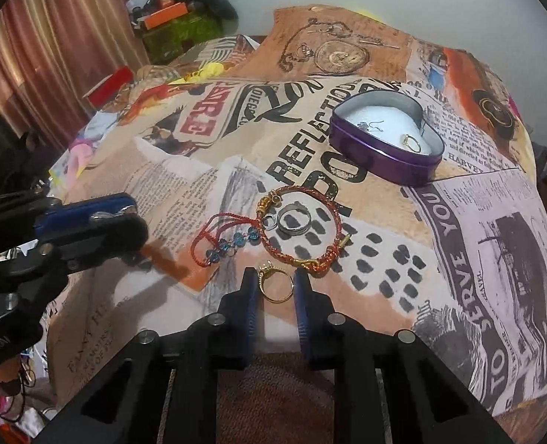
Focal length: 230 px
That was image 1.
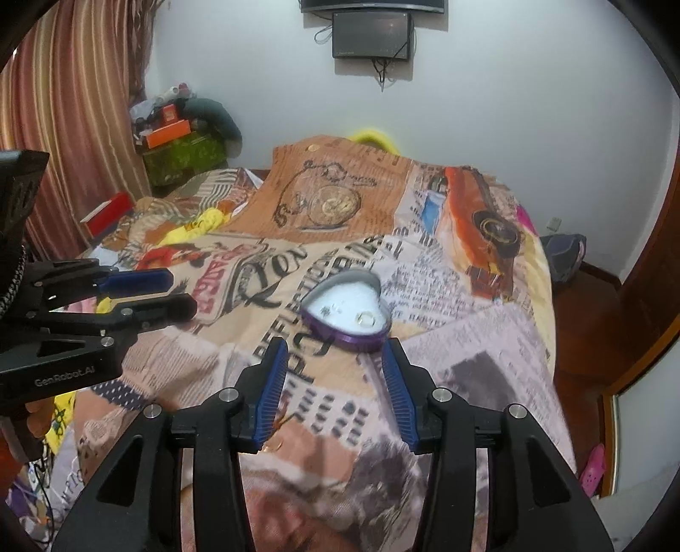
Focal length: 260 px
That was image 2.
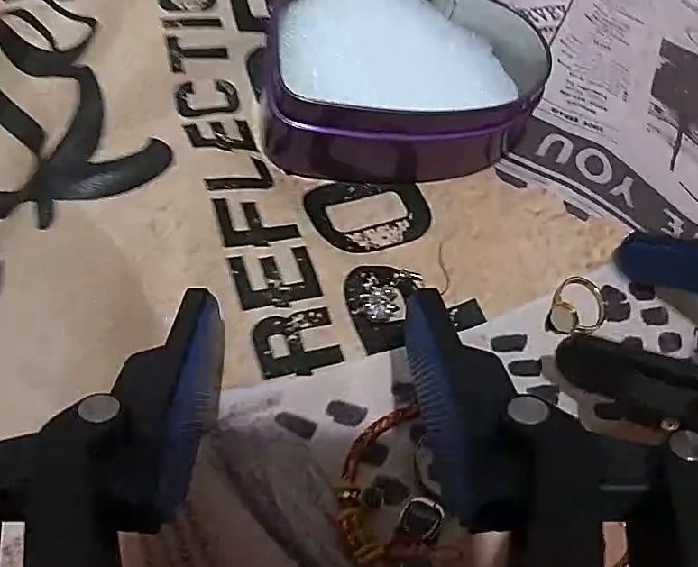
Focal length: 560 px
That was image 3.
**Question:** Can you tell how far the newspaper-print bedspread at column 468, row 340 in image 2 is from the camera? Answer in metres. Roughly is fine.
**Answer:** 0.27 meters.

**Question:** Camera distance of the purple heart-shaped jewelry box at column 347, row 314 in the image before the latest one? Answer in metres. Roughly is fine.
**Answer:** 0.28 meters.

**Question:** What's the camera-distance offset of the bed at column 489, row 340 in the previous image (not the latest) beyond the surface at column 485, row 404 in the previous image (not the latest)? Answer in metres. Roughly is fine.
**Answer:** 0.06 meters.

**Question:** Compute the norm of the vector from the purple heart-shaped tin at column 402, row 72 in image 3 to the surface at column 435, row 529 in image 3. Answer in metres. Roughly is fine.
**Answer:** 0.14 meters.

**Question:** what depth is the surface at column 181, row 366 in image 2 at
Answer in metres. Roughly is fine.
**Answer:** 0.25 meters.

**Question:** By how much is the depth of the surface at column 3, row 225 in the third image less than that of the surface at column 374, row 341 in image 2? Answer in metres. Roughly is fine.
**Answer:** 0.11 meters.

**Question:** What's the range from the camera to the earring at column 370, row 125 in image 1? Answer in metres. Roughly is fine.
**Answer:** 0.17 meters.

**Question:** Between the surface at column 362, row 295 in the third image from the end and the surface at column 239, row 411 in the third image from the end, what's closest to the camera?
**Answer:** The surface at column 239, row 411 in the third image from the end.

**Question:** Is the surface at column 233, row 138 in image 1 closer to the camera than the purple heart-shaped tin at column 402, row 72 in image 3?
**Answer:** No.

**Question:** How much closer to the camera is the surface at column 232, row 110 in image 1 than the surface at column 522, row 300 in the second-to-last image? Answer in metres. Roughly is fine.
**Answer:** 0.18 meters.

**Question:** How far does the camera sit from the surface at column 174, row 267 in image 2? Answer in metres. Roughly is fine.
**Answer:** 0.37 meters.

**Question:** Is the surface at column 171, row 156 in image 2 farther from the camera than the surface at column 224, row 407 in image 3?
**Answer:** Yes.

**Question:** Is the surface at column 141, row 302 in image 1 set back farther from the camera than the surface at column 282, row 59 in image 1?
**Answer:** No.

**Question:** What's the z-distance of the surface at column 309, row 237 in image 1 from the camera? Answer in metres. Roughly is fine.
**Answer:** 0.14 meters.

